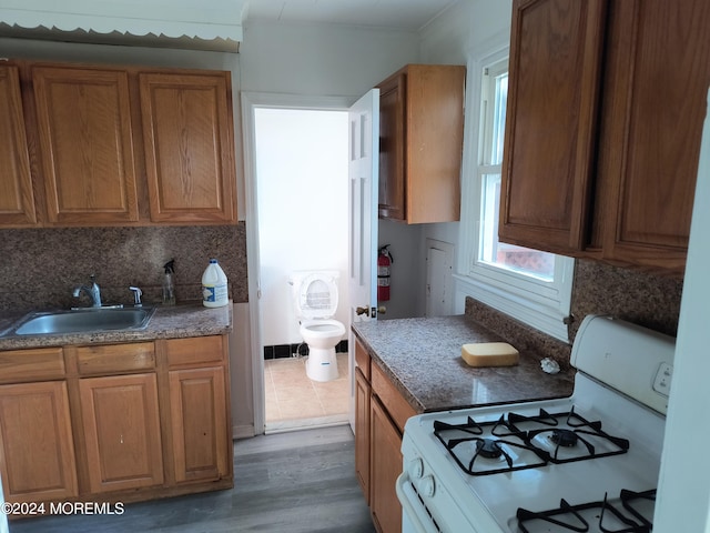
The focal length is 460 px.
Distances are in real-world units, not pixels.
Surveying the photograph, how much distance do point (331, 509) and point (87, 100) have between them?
2251 mm

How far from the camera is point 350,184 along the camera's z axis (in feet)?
8.97

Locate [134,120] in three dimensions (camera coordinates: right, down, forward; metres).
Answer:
(-1.05, -0.70, 2.21)

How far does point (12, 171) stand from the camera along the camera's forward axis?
212cm

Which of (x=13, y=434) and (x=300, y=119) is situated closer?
(x=13, y=434)

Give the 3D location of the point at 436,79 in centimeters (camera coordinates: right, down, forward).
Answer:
(39, -89, 220)

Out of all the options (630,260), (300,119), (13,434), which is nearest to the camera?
(630,260)

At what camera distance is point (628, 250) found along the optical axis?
98 centimetres

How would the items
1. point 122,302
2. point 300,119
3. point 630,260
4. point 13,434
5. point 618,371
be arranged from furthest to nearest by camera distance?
point 300,119, point 122,302, point 13,434, point 618,371, point 630,260

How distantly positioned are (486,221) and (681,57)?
137 cm

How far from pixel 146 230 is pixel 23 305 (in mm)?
750

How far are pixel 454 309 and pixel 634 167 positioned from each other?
5.17ft

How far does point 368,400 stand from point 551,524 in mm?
1170

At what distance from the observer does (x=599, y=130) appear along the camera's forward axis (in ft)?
3.49

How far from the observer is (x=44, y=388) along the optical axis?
204 cm

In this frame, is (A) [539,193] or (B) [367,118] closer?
(A) [539,193]

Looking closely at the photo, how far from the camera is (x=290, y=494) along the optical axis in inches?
92.6

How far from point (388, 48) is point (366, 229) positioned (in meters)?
1.19

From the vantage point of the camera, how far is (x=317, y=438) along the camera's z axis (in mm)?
2871

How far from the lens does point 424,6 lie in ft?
7.71

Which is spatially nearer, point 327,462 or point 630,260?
point 630,260

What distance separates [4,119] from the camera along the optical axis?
208 centimetres

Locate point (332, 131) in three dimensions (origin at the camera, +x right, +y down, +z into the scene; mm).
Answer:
(-194, -1148, 3939)
